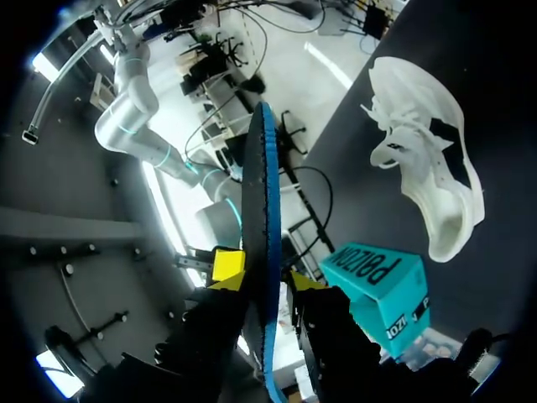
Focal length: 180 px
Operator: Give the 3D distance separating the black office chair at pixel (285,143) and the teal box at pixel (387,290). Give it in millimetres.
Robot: about 2521 mm
